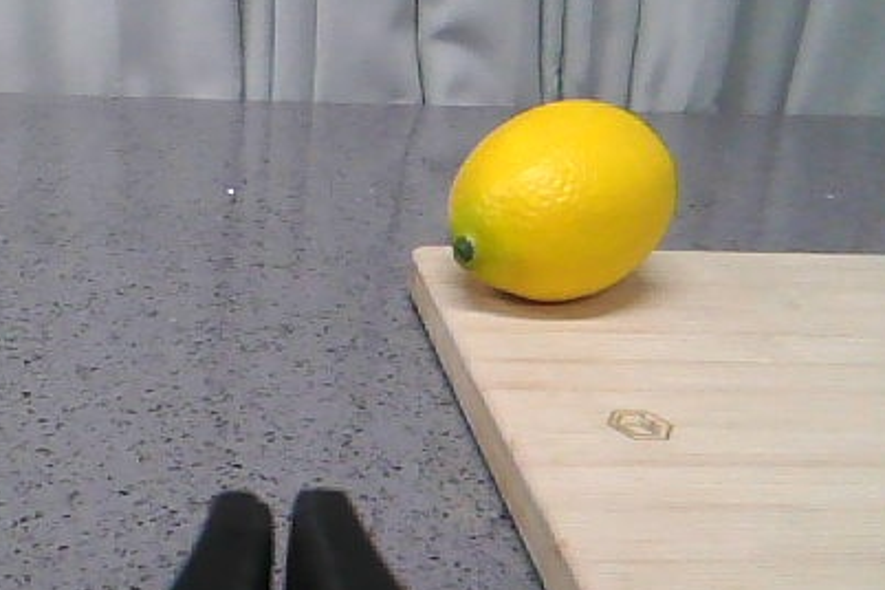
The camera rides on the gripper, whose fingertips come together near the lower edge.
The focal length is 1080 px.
Input: Please report the distance between the lens and the cutting board at column 767, row 505.
Output: Approximately 0.268 m
Input: How much lateral travel brings the tool tip in line with the cutting board at column 767, row 505?
Output: Right 0.121 m
